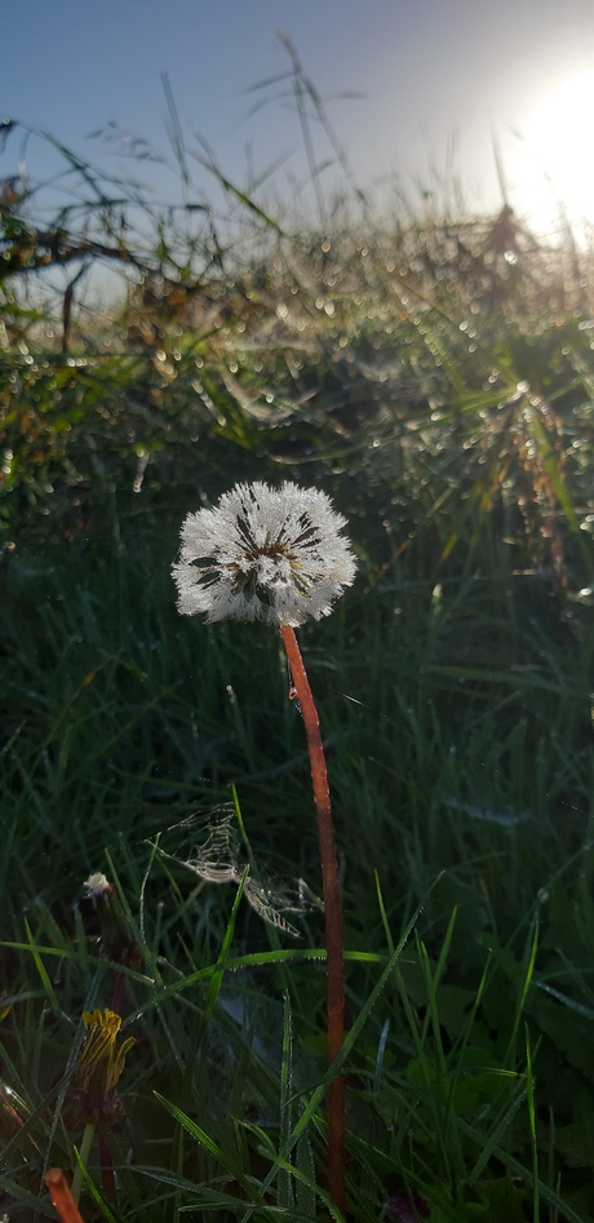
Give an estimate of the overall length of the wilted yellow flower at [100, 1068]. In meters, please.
It comes to about 0.027 m.

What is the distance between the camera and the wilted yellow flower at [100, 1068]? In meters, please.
It's roughly 0.318 m from the lens.

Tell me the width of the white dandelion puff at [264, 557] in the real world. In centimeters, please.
Maybe 4.2 cm.

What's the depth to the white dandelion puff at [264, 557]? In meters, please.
About 0.305 m from the camera.

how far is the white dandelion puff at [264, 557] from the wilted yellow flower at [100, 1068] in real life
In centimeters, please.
That's roughly 13.0 cm.

